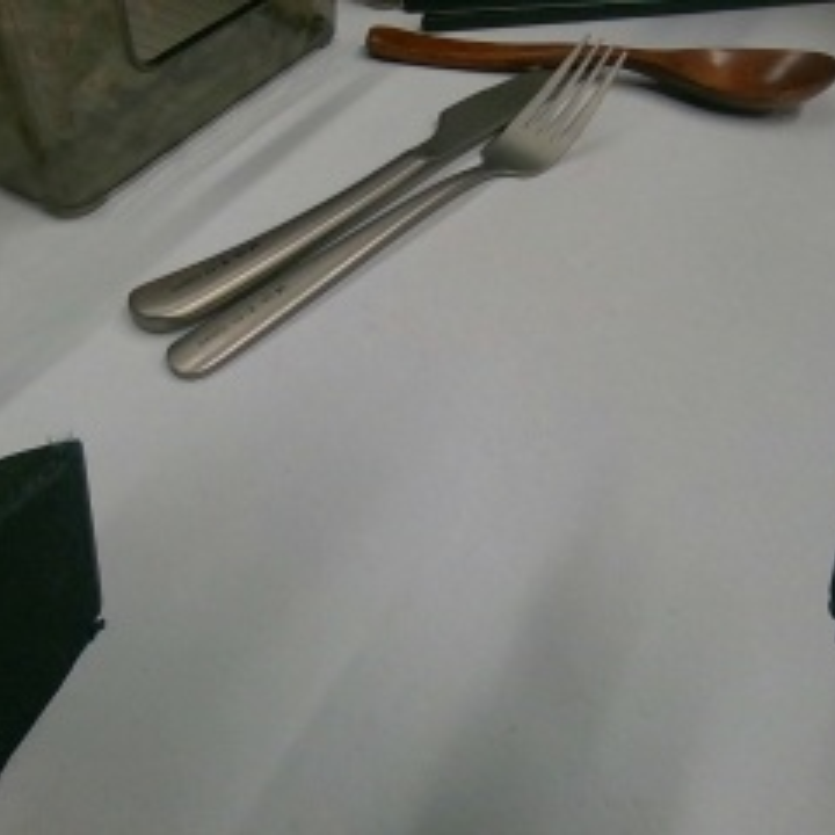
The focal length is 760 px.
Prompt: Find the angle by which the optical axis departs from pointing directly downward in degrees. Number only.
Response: 38

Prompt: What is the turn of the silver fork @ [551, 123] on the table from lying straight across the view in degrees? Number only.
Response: 53

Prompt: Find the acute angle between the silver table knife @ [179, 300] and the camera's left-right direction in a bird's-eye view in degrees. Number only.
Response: 51

